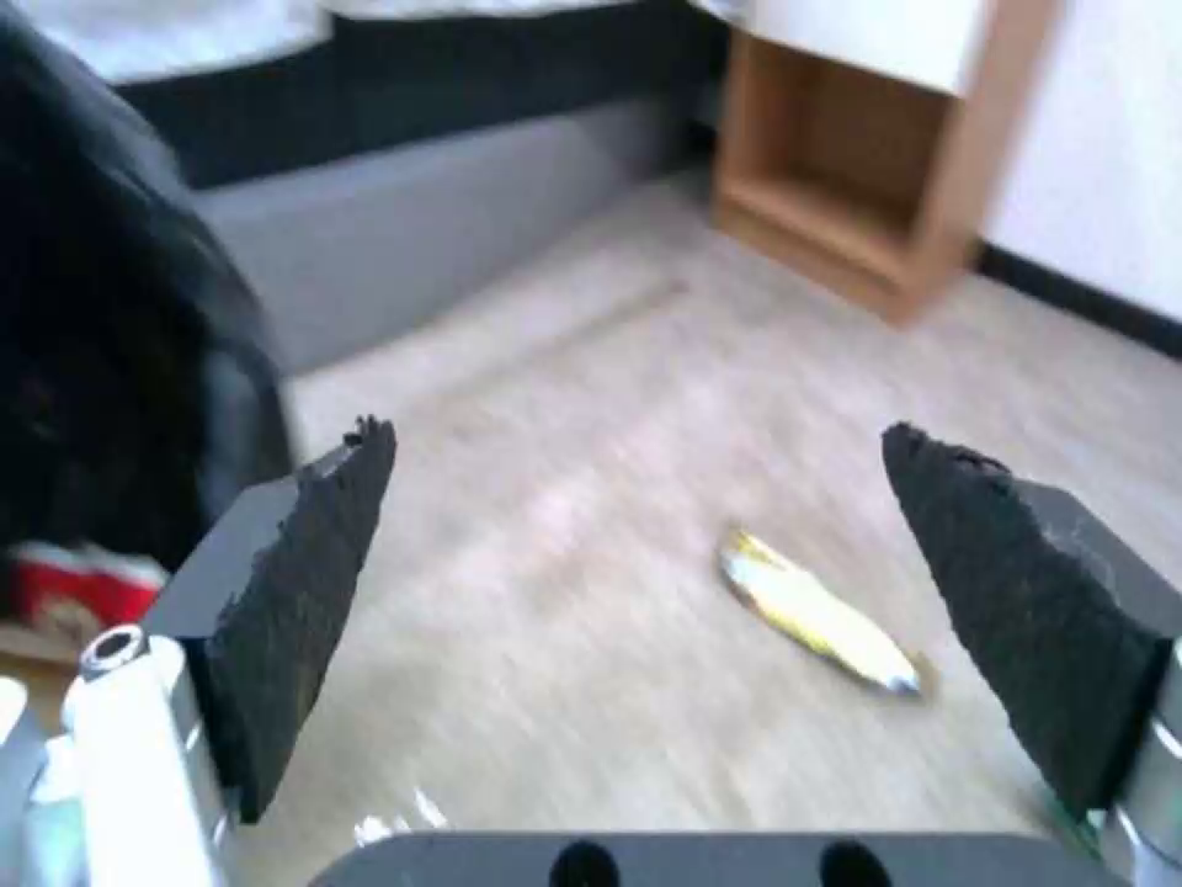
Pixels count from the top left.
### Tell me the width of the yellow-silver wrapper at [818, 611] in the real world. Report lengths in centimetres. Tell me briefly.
Probably around 5.4 cm.

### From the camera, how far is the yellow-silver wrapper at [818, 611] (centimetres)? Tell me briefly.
57.6 cm or so.

